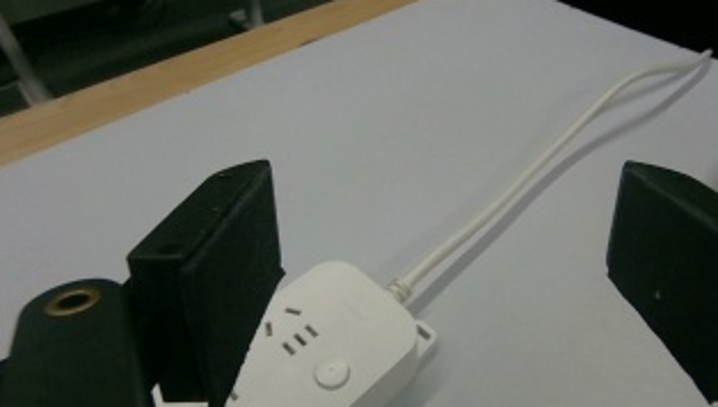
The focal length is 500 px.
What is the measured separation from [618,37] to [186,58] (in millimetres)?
443

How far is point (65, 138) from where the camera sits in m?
0.426

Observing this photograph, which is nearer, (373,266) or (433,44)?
(373,266)

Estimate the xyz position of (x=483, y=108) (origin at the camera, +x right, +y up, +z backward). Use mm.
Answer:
(106, 80, -411)

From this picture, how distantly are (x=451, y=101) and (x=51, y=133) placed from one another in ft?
1.088

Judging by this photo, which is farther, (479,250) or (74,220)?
(74,220)

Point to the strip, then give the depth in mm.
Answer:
(318,380), 212 mm

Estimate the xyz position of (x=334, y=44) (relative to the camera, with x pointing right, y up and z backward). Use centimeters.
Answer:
(-2.2, 15.8, -50.3)

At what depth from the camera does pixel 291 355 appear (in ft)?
0.734

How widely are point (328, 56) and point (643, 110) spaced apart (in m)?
0.290

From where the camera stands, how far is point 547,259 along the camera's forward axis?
11.53 inches

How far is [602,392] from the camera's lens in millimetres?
231

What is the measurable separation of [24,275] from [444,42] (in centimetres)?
39.7

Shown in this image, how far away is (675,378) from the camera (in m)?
0.233

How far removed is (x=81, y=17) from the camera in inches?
79.46

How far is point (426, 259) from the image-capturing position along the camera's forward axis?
10.73 inches

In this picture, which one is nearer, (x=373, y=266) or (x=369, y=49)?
(x=373, y=266)

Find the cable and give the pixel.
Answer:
[540,165]

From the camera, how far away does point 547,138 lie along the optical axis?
1.242 feet
